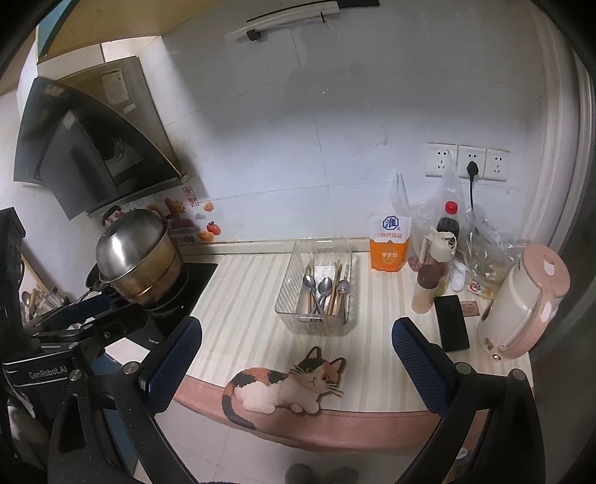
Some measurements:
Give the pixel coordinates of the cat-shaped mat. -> column 287, row 384
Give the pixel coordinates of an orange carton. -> column 389, row 244
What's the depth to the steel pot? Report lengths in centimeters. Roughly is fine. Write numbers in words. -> fifty-four centimetres
